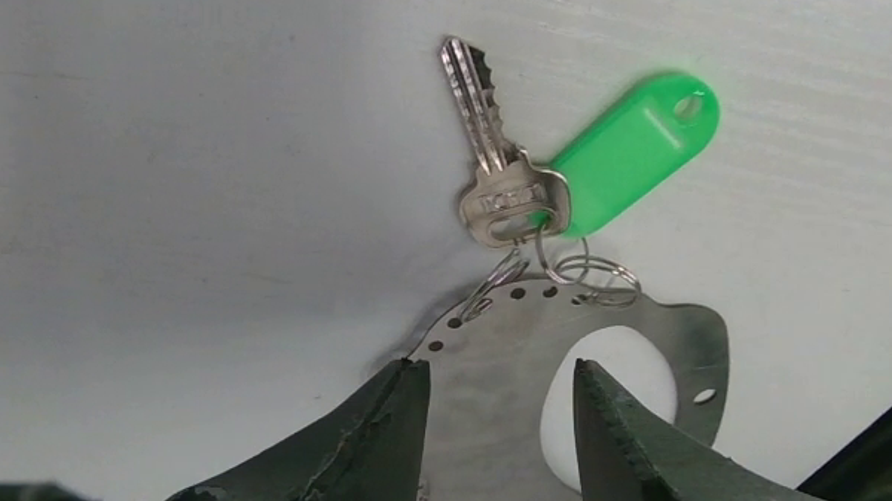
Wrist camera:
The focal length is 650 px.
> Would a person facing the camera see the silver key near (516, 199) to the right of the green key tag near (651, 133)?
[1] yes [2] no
1
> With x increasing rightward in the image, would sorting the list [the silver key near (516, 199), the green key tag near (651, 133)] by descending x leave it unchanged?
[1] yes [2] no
2
